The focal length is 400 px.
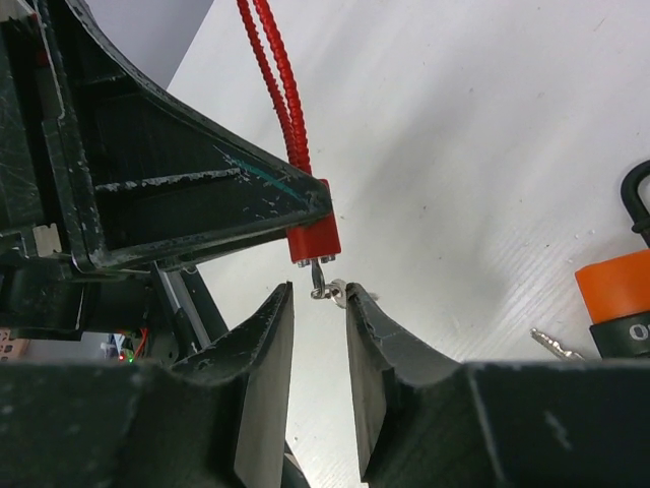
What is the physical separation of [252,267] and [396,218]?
0.148 m

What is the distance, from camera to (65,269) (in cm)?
12.9

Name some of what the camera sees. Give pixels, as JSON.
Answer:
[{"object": "small metal key", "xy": [318, 276]}]

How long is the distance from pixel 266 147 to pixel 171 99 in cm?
24.8

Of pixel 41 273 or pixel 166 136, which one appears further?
pixel 41 273

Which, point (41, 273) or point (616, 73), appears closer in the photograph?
point (616, 73)

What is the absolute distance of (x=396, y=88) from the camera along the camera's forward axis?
29.2 centimetres

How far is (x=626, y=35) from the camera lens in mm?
202

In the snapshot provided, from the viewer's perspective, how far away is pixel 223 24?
1.623 feet

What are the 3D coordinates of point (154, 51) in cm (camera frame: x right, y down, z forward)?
(-25.3, -28.8, 58.4)

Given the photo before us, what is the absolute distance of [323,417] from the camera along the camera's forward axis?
0.271 meters

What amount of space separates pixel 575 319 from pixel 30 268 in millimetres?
405

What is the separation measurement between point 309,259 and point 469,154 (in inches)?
5.68

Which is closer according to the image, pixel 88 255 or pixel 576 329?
pixel 88 255

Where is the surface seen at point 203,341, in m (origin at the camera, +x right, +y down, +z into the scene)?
(-0.117, 0.093, 0.383)

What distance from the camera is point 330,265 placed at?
29.6 centimetres

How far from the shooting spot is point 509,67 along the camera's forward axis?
9.42 inches

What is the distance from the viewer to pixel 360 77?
1.047ft
